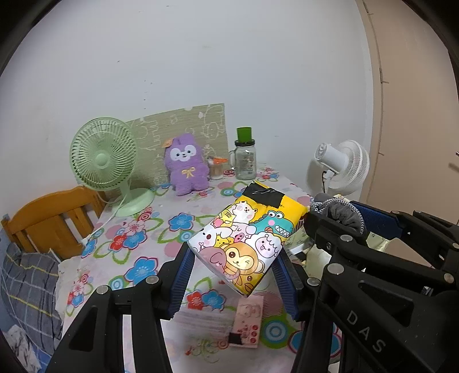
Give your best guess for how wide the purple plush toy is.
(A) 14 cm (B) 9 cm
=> (A)
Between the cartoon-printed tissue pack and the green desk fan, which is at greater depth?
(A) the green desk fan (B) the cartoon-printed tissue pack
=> (A)
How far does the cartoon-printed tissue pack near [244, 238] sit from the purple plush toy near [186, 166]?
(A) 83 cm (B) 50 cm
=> (B)
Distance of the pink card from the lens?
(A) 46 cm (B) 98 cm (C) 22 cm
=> (C)
